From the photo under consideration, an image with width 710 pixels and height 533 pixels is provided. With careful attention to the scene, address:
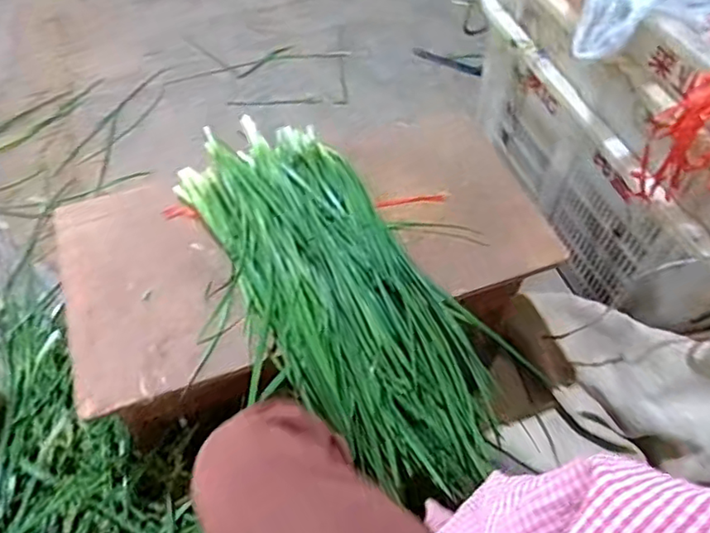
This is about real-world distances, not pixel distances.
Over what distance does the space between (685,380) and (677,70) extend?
40.2 centimetres

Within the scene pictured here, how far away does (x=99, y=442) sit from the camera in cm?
79.4

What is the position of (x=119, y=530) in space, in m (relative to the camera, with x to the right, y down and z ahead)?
(-0.270, 0.301, 0.705)

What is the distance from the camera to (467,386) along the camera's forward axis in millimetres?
653

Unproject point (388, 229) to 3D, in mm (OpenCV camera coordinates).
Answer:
(43, -48, 752)

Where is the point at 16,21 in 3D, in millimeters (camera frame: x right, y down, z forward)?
(-823, -595, 1420)

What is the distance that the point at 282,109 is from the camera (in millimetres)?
1299

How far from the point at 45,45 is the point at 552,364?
131.1 cm

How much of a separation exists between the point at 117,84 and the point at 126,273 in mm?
778

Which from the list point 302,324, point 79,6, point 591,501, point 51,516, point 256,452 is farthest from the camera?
point 79,6

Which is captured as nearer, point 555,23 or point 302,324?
point 302,324

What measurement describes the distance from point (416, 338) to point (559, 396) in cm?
38.6

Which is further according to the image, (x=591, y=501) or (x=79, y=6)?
(x=79, y=6)

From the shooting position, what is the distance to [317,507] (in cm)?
43.2

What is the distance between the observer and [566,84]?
832 millimetres

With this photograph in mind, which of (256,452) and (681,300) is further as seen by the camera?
(681,300)

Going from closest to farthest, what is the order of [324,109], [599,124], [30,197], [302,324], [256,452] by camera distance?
[256,452], [302,324], [599,124], [30,197], [324,109]

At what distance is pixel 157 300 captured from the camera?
0.688 metres

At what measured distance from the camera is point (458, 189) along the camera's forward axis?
78.0 cm

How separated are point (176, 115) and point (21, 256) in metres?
0.427

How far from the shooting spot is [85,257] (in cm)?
72.0

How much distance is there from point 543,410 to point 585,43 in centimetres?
54.7

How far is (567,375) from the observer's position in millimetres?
912
